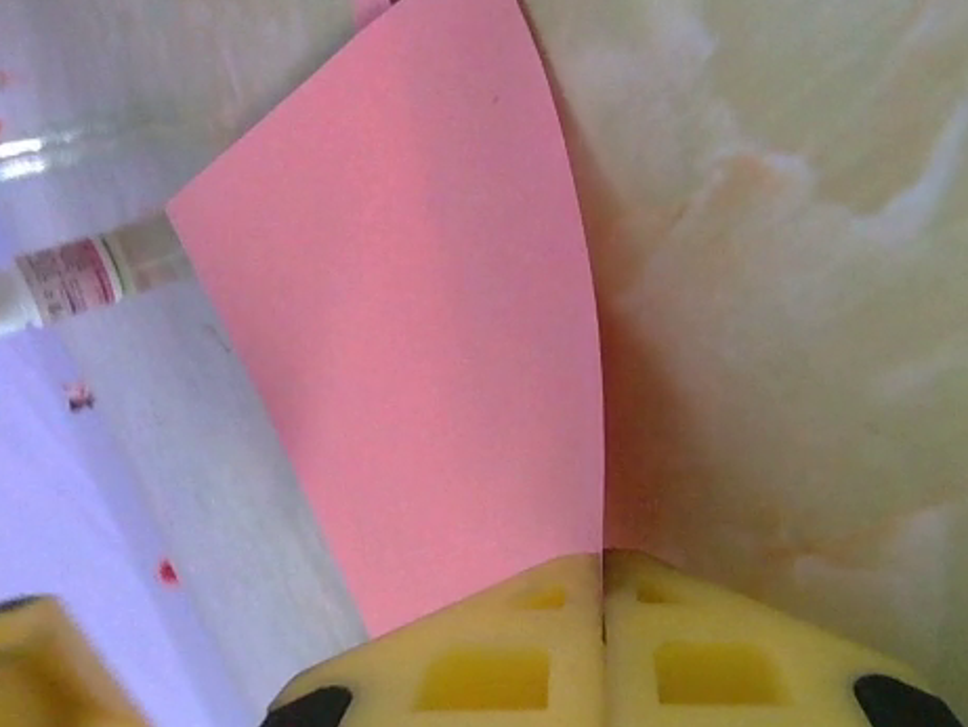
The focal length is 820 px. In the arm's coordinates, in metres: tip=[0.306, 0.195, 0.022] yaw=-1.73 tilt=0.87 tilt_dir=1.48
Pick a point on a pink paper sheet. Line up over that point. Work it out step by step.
Pink paper sheet: pixel (387, 251)
Going straight down, the gripper lands at: (663, 551)
Error right in the picture ~ -0.051 m
Error up in the picture ~ 0.023 m
Picture right, in the arm's axes = (cos(yaw), sin(yaw)) = (cos(-1.73), sin(-1.73)) = (-0.159, -0.987)
Picture up, in the arm's axes = (-sin(yaw), cos(yaw)) = (0.987, -0.159)
Move = error right * picture right + error up * picture up = -0.051 * (-0.159, -0.987) + 0.023 * (0.987, -0.159) = (0.031, 0.047) m
Goal = tip + move = (0.306, 0.195) + (0.031, 0.047) = (0.337, 0.242) m
Length of the move = sqrt(0.031**2 + 0.047**2) = 0.056 m
Already lined up (within 0.02 m)? 0.056 >= 0.02, so no
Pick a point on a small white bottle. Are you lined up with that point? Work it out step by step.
Small white bottle: pixel (85, 274)
Going straight down, the gripper lands at: (663, 551)
Error right in the picture ~ -0.292 m
Error up in the picture ~ -0.066 m, ignoring height (the point only appears above the landing spot because of the viewpoint)
Picture right, in the arm's axes = (cos(yaw), sin(yaw)) = (cos(-1.73), sin(-1.73)) = (-0.159, -0.987)
Picture up, in the arm's axes = (-sin(yaw), cos(yaw)) = (0.987, -0.159)
Move = error right * picture right + error up * picture up = -0.292 * (-0.159, -0.987) + (-0.066) * (0.987, -0.159) = (-0.019, 0.299) m
Goal = tip + move = (0.306, 0.195) + (-0.019, 0.299) = (0.287, 0.494) m
Length of the move = sqrt((-0.019)**2 + 0.299**2) = 0.300 m
Lined up (within 0.02 m)? 0.300 >= 0.02, so no
